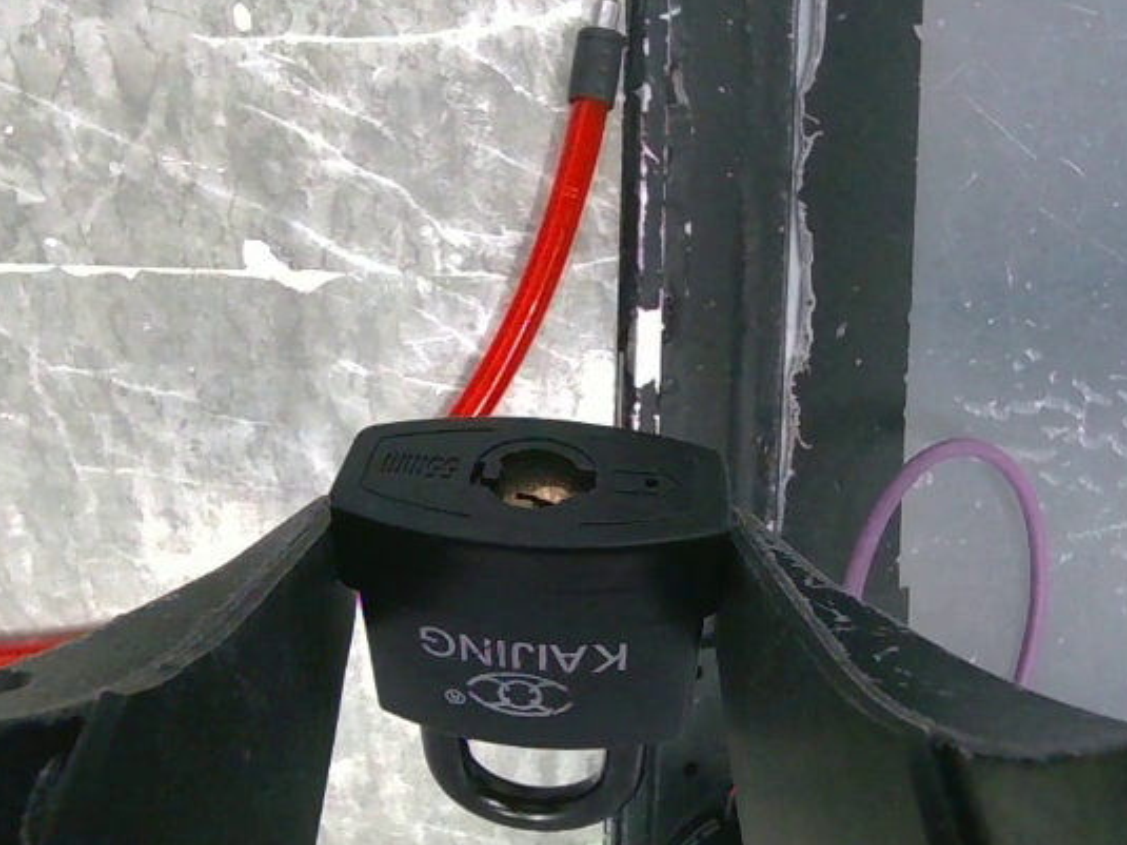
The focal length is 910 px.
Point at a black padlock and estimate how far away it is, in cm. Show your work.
Pixel: (527, 529)
Edges: (363, 611), (713, 611)
Span in pixels = 713 - 363 = 350 px
Actual span ≈ 5.0 cm
Depth = focal length * actual span / span in pixels = 910 * 5.0 / 350 = 13.0 cm
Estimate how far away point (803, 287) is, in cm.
36.0
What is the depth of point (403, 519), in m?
0.123
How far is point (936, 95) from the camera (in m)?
0.367
